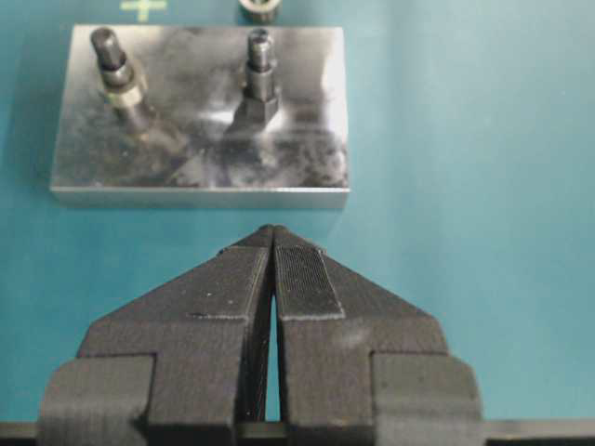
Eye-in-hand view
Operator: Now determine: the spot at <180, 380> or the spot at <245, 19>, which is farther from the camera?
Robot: spot at <245, 19>
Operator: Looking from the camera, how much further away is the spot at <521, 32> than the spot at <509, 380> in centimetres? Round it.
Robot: 8
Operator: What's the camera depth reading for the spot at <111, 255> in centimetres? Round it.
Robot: 30
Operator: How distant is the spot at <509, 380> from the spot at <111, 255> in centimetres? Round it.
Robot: 21
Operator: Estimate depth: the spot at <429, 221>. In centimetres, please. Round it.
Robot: 31
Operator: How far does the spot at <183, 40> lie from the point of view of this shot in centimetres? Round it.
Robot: 33
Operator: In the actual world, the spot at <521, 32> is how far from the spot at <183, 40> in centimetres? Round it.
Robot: 20
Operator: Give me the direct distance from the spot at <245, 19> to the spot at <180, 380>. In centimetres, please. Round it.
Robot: 32
